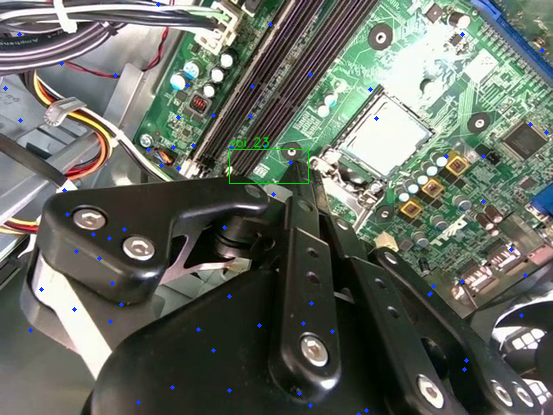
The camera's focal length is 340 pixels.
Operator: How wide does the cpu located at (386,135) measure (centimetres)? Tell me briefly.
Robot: I'd say 3.7 cm.
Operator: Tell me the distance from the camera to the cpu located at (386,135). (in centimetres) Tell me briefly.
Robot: It's 19.0 cm away.
